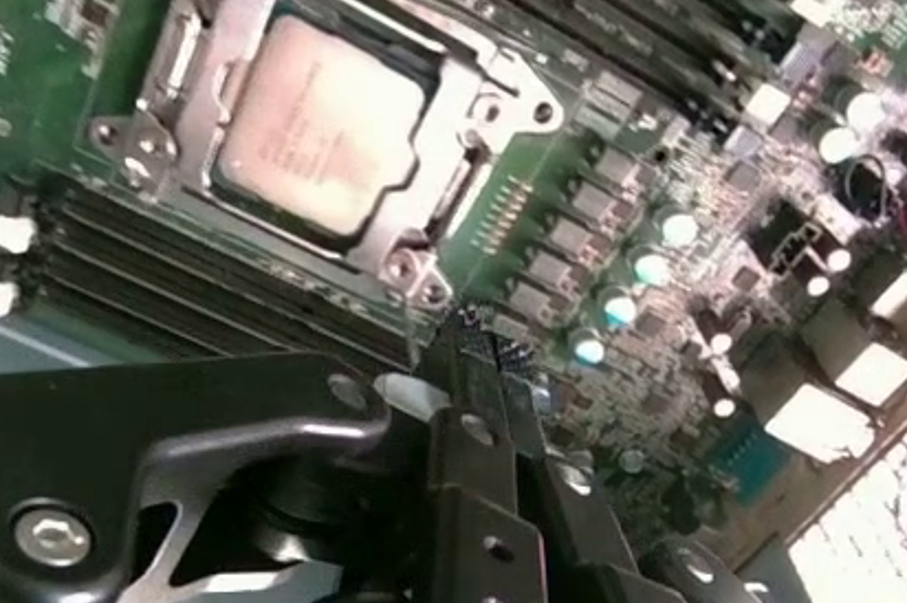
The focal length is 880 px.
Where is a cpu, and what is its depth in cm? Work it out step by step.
Position in the image: (322, 128)
Opposite edges: (243, 91), (406, 178)
Size in pixels = sqrt((406 - 243)**2 + (178 - 91)**2) = 185 px
Physical size ~ 4.4 cm
Depth = focal length * physical size / size in pixels = 880 * 4.4 / 185 = 20.9 cm
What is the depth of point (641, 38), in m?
0.201
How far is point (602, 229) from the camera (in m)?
0.230
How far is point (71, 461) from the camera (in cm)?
8.0
